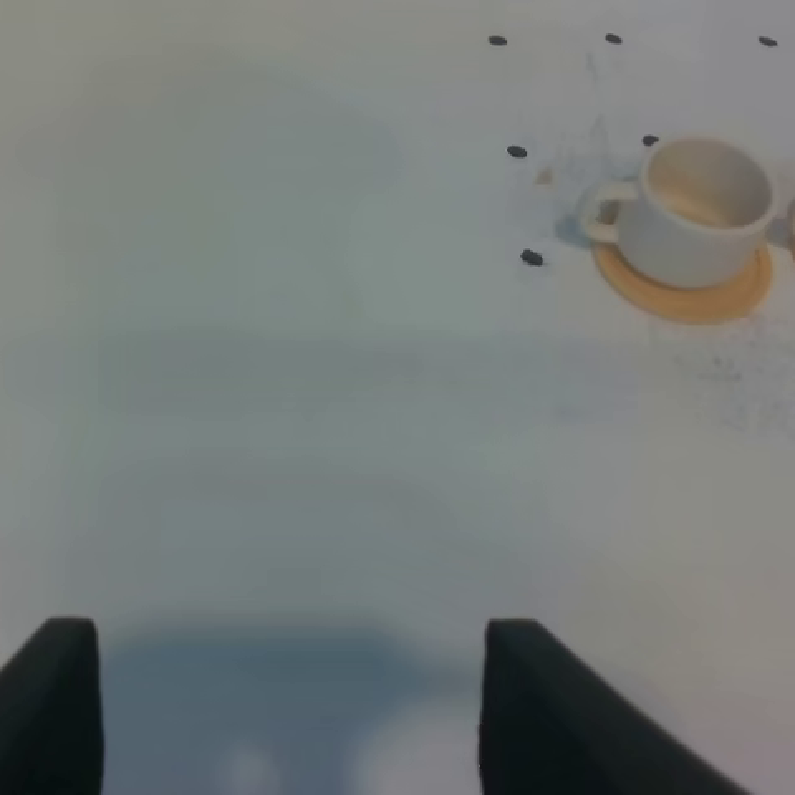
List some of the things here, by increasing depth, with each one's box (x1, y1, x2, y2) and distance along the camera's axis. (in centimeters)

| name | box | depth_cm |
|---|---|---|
| round wooden coaster | [593, 243, 773, 323] | 38.9 |
| white ceramic mug | [580, 137, 777, 288] | 39.9 |

